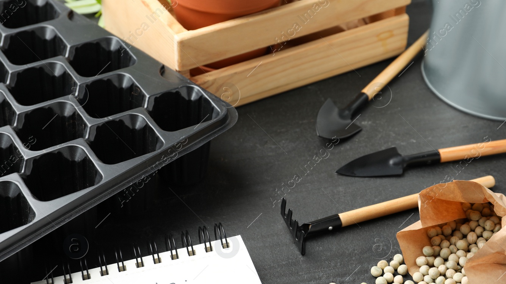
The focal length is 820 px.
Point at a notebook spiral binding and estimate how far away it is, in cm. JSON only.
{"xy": [139, 257], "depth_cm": 56.4}
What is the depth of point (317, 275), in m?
0.574
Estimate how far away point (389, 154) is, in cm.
65.9
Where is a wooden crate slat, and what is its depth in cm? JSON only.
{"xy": [307, 61], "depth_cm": 71.3}
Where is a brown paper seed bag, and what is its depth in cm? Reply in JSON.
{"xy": [497, 252], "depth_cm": 54.1}
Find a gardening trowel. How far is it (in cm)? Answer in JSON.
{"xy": [447, 154], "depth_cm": 65.4}
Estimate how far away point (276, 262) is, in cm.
58.1
